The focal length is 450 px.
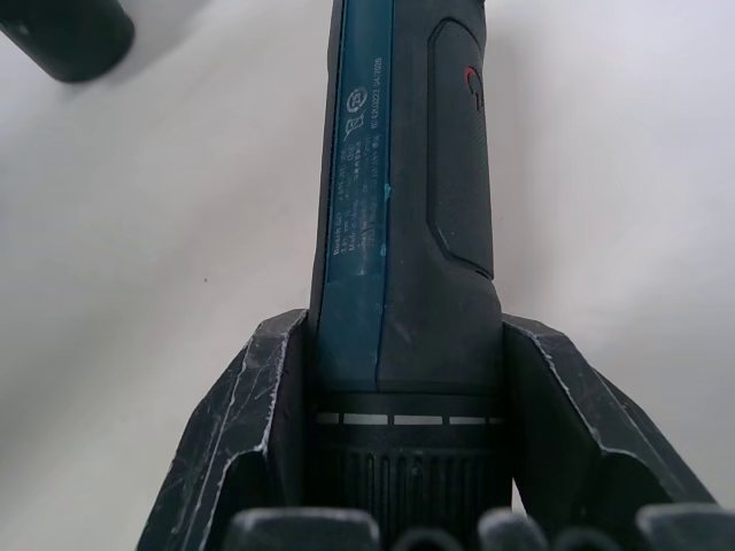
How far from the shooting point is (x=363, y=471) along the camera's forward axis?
7.0cm

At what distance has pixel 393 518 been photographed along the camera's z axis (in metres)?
0.07

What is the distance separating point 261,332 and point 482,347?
1.53 inches

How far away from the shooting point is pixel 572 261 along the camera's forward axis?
132 millimetres

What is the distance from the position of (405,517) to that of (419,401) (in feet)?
0.06

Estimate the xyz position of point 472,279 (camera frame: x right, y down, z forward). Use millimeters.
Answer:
(19, 1, 81)

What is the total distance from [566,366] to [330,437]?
3.9 centimetres

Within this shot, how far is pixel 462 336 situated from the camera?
0.08 m

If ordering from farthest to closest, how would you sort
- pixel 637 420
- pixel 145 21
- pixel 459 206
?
pixel 145 21 > pixel 459 206 > pixel 637 420

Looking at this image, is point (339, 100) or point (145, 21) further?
point (145, 21)

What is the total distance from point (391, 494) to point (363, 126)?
66 mm

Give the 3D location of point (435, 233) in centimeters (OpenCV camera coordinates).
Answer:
(1.2, -0.7, 8.1)

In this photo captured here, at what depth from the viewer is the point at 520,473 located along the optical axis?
7.6 centimetres

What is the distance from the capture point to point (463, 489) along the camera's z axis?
0.07 m

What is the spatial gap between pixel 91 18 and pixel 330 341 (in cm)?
21.1

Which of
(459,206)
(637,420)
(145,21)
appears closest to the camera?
(637,420)

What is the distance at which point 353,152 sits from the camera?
0.289 feet

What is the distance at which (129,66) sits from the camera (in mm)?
210

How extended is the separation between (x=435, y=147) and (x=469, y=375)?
4.4 cm

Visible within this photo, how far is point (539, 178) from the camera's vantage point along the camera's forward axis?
14.3cm

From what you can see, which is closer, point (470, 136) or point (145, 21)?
point (470, 136)

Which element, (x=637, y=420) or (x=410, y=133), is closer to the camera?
(x=637, y=420)

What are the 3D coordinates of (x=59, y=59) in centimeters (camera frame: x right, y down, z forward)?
(-14.2, -9.8, 20.3)
